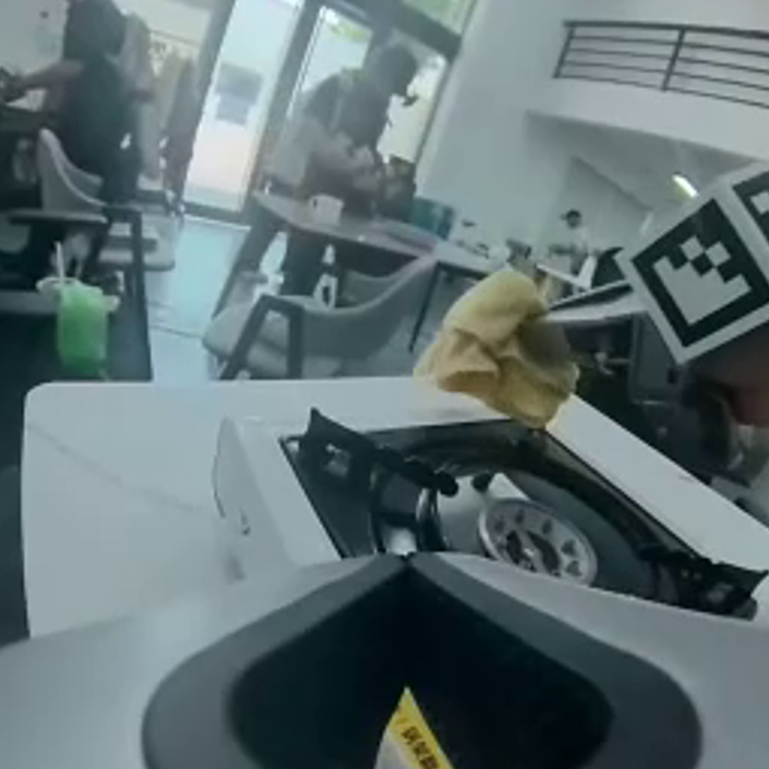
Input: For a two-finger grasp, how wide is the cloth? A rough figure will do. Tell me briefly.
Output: Probably around 11 cm.
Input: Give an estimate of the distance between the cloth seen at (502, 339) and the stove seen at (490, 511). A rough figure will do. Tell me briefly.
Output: 13 cm
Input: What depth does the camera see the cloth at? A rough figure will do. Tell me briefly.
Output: 33 cm.
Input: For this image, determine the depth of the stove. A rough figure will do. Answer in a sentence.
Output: The depth is 25 cm.
